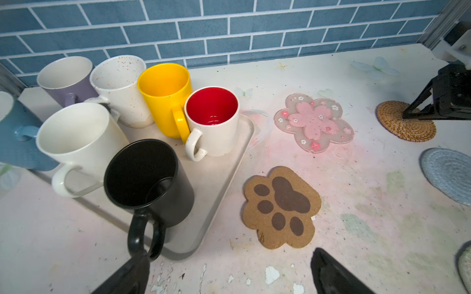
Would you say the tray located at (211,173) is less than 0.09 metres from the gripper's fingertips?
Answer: no
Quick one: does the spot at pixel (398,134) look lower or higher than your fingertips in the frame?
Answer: higher
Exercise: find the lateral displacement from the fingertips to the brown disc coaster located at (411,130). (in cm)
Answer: right 36.1 centimetres
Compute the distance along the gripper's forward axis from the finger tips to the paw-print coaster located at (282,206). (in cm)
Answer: 13.6 centimetres
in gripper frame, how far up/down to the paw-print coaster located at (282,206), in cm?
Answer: down 9.5 centimetres
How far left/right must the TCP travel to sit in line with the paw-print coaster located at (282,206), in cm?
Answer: right 8.2 centimetres
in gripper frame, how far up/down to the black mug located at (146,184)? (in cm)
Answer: down 6.2 centimetres
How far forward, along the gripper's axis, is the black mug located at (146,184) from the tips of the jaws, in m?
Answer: 0.146 metres
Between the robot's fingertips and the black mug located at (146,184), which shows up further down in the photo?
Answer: the robot's fingertips
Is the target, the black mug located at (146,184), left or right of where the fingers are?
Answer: left
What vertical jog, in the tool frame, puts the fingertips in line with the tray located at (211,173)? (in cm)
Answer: down 6.5 centimetres
